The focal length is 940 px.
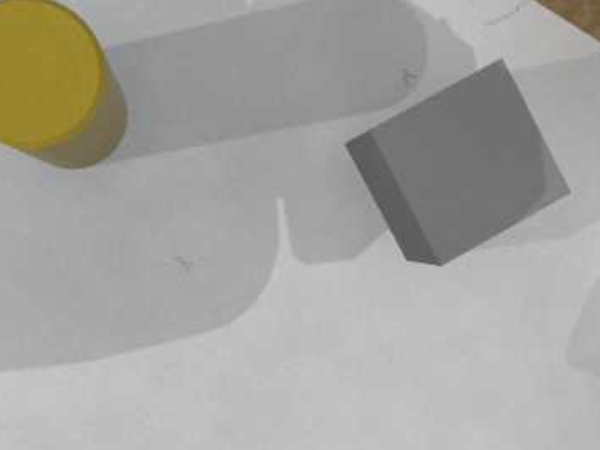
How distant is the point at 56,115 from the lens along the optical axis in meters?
0.129

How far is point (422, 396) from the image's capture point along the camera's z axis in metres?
0.184

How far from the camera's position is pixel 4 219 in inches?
6.87

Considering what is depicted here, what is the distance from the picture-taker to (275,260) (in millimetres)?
180

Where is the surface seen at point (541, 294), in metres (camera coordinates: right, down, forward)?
(0.048, 0.014, 0.186)

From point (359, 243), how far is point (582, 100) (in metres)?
0.053

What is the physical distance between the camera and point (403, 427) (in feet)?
0.601

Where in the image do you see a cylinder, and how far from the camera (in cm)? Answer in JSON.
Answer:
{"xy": [39, 81], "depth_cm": 12.8}

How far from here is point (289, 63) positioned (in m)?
0.181

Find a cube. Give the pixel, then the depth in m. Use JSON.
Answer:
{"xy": [459, 167], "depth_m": 0.158}

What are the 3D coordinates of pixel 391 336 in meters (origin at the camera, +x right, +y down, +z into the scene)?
(0.018, 0.022, 0.183)

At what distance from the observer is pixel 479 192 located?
0.158 m

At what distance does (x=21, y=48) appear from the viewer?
0.128 meters
